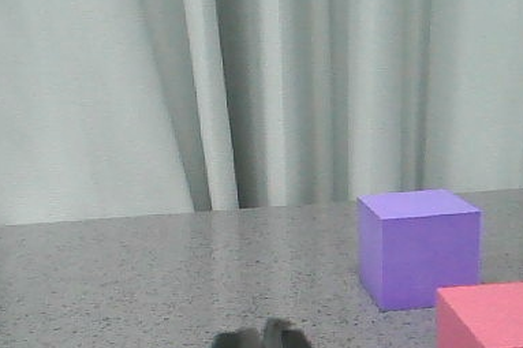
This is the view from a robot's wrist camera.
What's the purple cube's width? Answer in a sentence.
The width across the purple cube works out to 7.8 centimetres.

